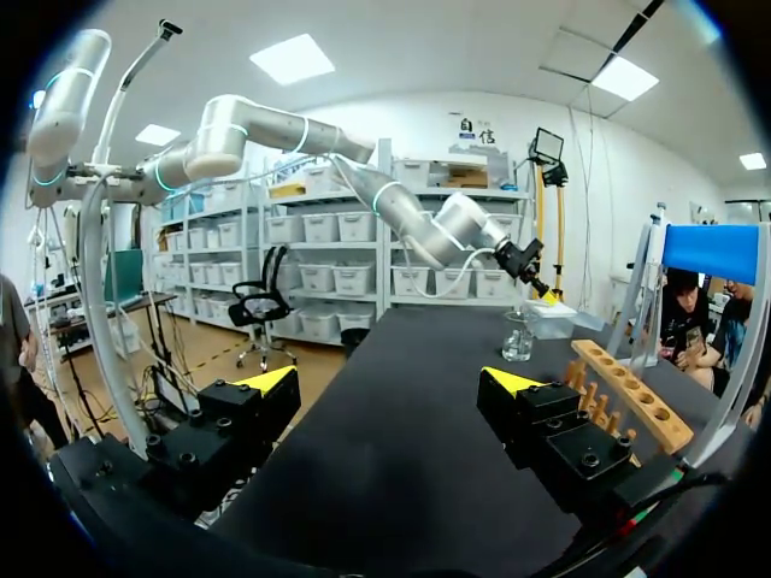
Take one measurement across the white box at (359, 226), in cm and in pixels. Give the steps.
Physical span ≈ 27.7 cm
Edge pixels: (339, 228), (373, 225)
Span in the image = √((373 − 339)² + (228 − 225)²) = 34 px
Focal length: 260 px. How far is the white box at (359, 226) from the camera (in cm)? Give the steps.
Depth = focal length × physical span / span in the image = 260 × 27.7 / 34 = 211.8 cm
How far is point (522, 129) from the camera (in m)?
2.010
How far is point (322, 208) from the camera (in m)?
2.442
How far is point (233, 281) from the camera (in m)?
2.287
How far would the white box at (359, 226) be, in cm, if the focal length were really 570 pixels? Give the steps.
Depth = focal length × physical span / span in the image = 570 × 27.7 / 34 = 464.4 cm
